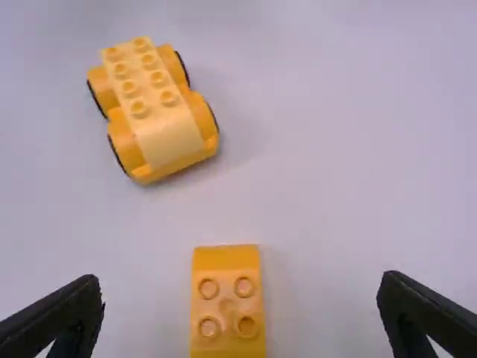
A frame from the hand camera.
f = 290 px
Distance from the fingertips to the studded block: 1.3 in.
